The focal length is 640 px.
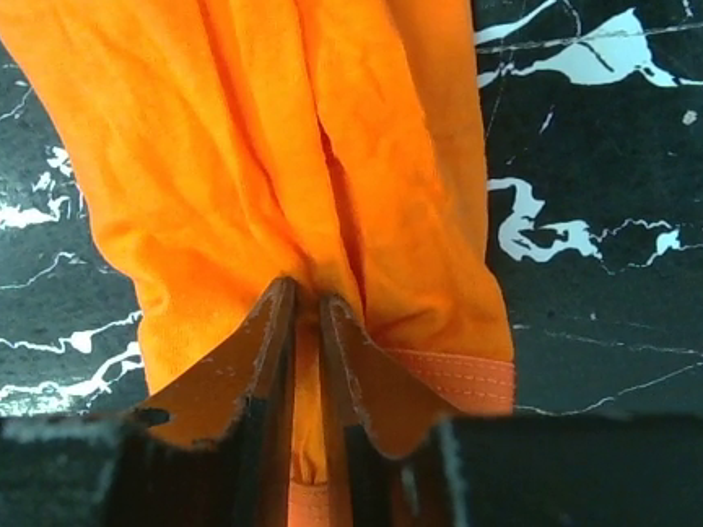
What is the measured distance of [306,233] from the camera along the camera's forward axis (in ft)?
0.44

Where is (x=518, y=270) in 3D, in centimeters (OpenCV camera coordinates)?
(4.0, 0.2, 15.7)

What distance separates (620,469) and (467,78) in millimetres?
113

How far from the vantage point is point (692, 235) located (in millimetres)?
148

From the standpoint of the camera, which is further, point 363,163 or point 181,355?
point 181,355

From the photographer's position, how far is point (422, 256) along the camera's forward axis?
0.433 feet

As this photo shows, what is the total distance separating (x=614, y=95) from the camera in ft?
0.46

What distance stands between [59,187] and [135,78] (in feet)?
0.17

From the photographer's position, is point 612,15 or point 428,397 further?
point 612,15

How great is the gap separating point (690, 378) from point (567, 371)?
0.094ft

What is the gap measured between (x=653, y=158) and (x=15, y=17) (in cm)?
14.2

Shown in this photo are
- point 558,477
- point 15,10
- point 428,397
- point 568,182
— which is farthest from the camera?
point 568,182

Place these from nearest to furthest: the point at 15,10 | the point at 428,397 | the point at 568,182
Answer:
the point at 428,397, the point at 15,10, the point at 568,182

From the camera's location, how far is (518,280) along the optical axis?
0.517 feet

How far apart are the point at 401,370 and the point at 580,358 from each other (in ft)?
0.27

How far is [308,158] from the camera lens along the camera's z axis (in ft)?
0.42

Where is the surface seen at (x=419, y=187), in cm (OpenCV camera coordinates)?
(1.3, -1.5, 12.8)

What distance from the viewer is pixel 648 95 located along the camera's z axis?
13.9cm

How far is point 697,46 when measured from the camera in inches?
5.29

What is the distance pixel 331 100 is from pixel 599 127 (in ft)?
0.20

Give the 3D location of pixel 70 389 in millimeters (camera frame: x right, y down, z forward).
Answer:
(-84, 38, 188)

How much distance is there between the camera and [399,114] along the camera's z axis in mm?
125

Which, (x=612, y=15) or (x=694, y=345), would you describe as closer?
(x=612, y=15)
